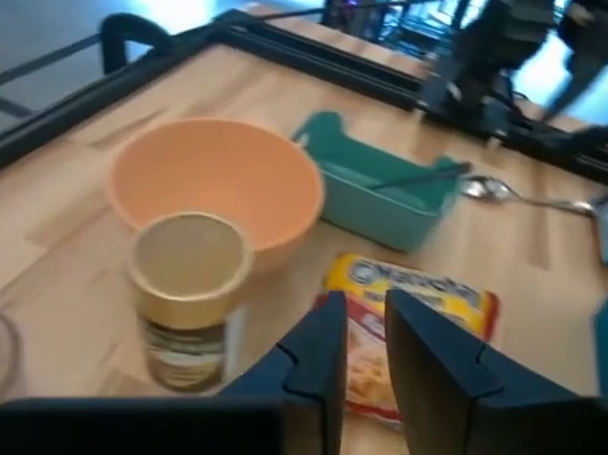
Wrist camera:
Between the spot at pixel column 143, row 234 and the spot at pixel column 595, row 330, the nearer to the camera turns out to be the spot at pixel column 143, row 234.
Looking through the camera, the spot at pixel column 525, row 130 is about 57.1cm away.
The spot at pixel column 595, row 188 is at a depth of 53.6cm.
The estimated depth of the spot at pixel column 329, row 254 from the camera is 38.1cm.
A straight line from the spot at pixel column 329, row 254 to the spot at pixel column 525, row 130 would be 37.2cm long.
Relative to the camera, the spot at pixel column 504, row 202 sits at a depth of 48.2cm.
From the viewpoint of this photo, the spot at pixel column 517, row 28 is 46.5cm away.
